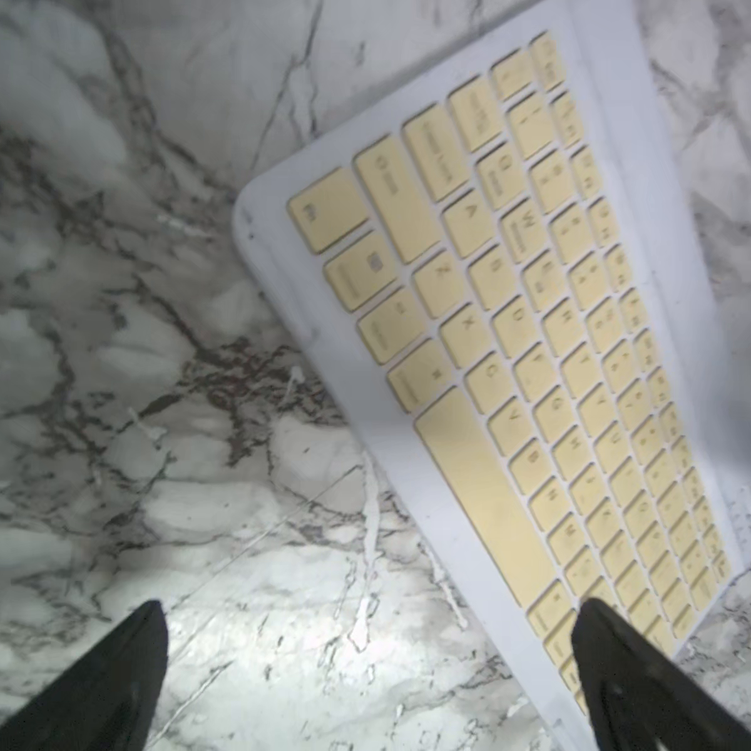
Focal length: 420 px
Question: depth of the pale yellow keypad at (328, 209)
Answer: 11.2 cm

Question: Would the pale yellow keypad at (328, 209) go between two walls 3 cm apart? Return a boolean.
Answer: True

